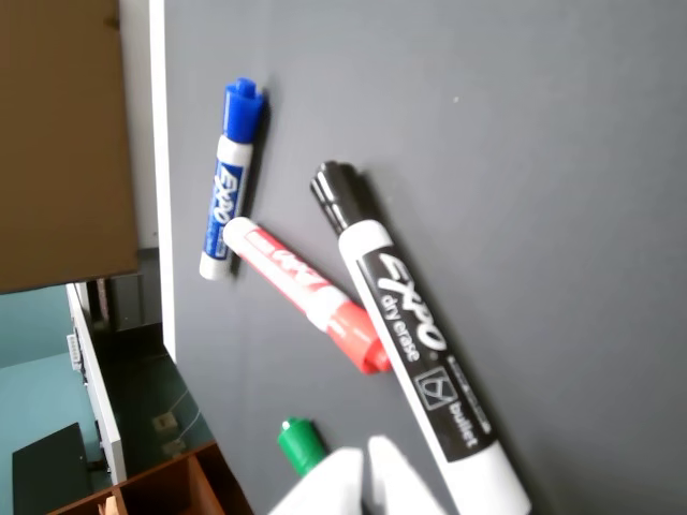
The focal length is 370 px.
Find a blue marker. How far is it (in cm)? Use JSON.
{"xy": [228, 194], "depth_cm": 20.4}
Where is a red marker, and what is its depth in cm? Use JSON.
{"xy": [307, 293], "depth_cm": 14.7}
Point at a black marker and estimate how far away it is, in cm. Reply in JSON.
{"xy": [408, 334], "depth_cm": 10.5}
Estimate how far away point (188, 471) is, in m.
1.913
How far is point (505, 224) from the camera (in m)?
0.094
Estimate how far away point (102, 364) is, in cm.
293.5
